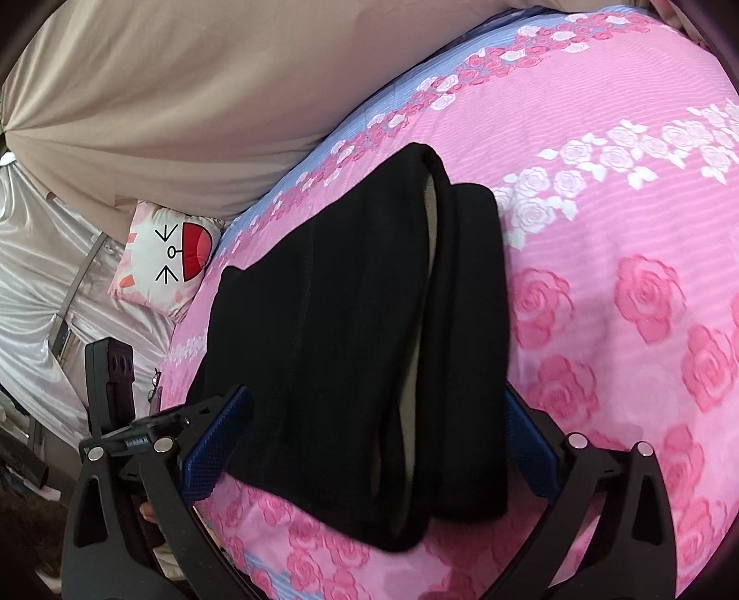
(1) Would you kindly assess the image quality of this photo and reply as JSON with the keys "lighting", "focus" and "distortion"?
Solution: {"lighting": "adequate indoor light, dimmer at the lower left", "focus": "mostly clear, slightly soft in places", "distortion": "wide-angle curvature with dark corners"}
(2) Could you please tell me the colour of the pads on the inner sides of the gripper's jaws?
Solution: Dark blue
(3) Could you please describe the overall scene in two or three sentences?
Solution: A folded black fabric item lies on a bed covered with a floral bedsheet, with the gripper's two jaws on either side of it. A cushion with a cartoon face rests near the far end of the bed. Beige fabric hangs along the upper left, with shiny pale fabric below it.
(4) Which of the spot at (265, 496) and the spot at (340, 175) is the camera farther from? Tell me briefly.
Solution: Probably the spot at (340, 175).
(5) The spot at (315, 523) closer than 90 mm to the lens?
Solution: no
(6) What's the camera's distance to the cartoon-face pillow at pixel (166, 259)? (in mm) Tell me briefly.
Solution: Maybe 725 mm.
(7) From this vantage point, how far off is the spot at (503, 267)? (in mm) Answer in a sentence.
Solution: Its depth is about 119 mm.
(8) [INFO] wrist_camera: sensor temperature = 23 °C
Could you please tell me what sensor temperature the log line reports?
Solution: The log line reports a sensor temperature of 23 °C.
